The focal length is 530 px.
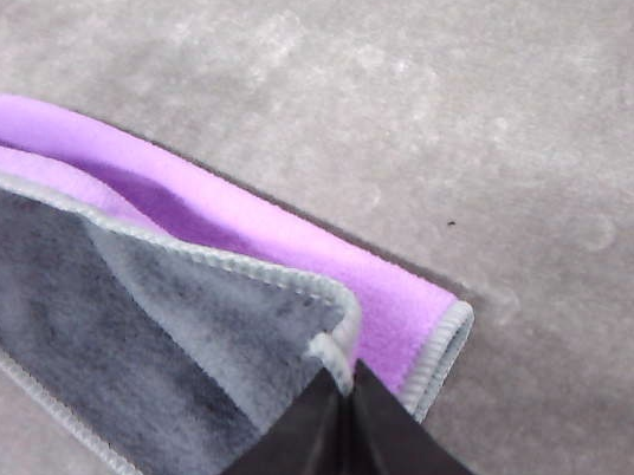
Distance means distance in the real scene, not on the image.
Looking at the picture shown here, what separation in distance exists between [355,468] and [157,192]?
155 millimetres

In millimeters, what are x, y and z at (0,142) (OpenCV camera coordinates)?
(-149, -45, 263)

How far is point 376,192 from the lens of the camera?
21.2 cm

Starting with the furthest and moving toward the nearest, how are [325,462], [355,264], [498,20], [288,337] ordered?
1. [498,20]
2. [355,264]
3. [288,337]
4. [325,462]

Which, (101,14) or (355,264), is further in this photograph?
(101,14)

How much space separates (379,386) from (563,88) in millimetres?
161

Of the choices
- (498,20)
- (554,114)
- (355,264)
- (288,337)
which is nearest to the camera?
(288,337)

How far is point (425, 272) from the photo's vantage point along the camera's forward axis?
0.19 meters

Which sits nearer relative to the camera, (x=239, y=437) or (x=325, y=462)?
(x=325, y=462)

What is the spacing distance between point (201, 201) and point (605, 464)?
0.547 feet

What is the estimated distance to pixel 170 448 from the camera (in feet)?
0.61

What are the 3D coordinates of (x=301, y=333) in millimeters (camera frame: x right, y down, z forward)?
(-5, 29, 160)

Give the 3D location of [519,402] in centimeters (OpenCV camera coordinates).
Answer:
(6.4, 5.2, 16.6)

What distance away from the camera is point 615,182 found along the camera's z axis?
0.19m

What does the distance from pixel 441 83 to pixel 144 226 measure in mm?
135

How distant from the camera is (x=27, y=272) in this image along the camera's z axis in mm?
233

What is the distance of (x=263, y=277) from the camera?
0.17 meters

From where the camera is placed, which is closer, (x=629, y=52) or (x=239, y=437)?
(x=239, y=437)

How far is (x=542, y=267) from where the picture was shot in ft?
0.60

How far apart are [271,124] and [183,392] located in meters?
0.12

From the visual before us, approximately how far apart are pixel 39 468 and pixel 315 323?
12.2 cm

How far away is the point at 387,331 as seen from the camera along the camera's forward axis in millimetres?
167

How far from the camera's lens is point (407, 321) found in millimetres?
167
